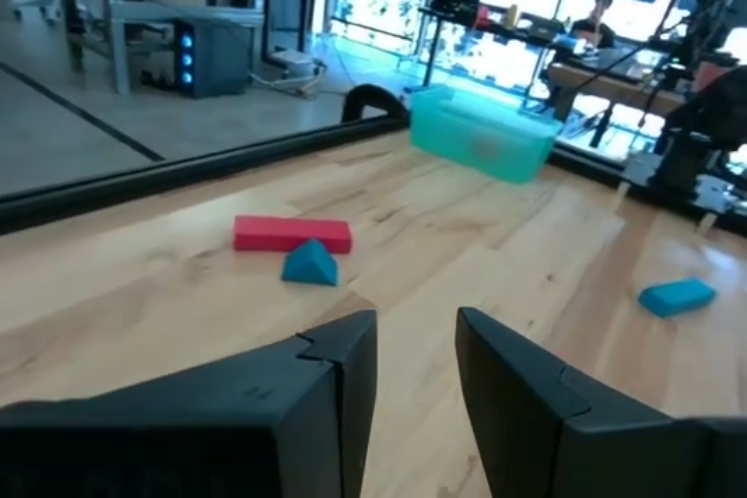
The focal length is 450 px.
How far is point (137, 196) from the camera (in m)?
0.381
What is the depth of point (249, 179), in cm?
45.0
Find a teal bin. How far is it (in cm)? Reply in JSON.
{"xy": [495, 139], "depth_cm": 56.3}
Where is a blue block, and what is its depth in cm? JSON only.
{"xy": [674, 297], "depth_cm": 38.0}
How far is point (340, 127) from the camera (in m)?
0.589
